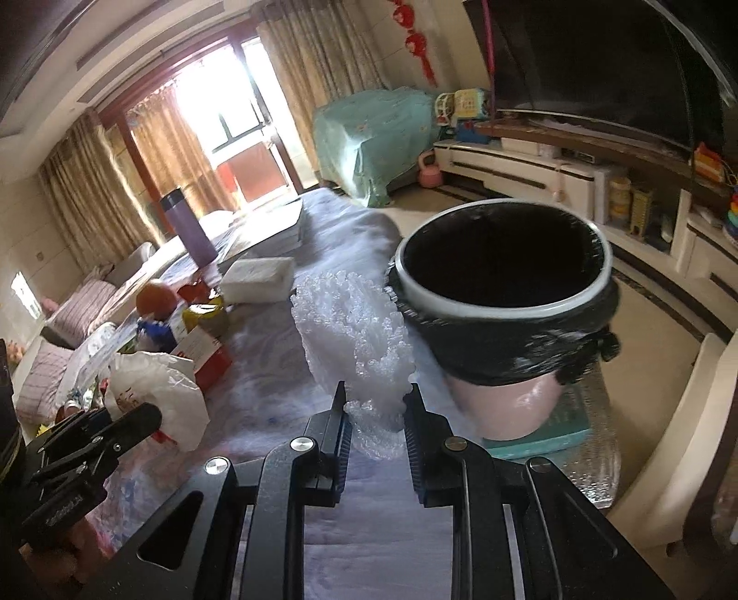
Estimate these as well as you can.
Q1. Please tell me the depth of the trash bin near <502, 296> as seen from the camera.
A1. Roughly 30.3 centimetres

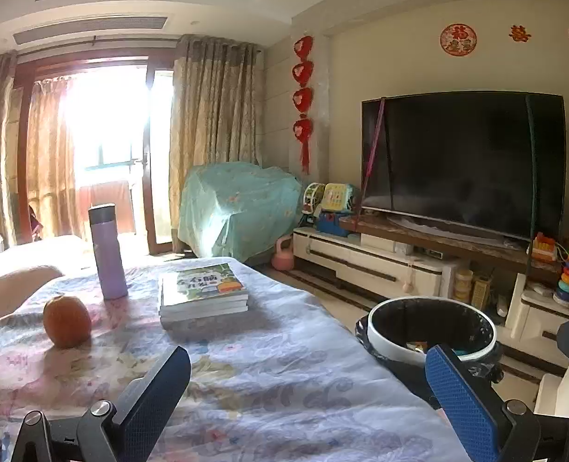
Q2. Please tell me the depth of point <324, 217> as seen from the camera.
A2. Roughly 189.0 centimetres

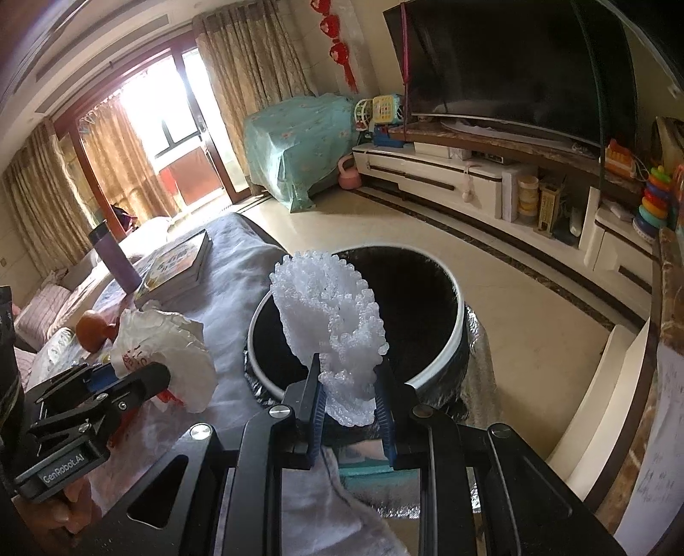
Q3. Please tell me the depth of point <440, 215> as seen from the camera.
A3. Roughly 123.8 centimetres

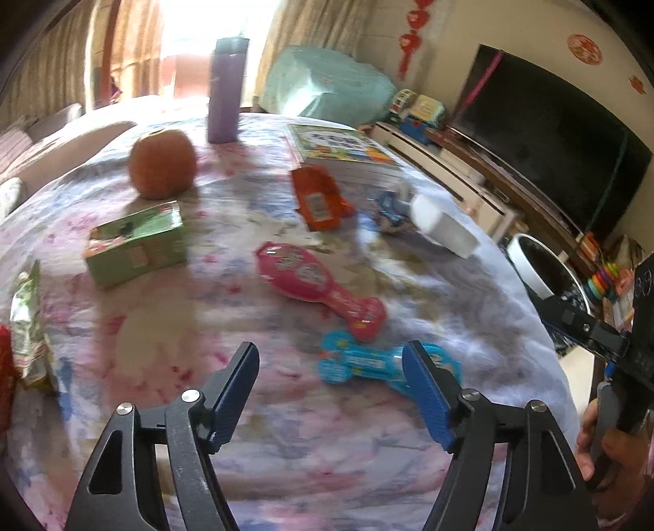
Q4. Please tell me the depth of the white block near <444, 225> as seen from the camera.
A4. Roughly 24.0 centimetres

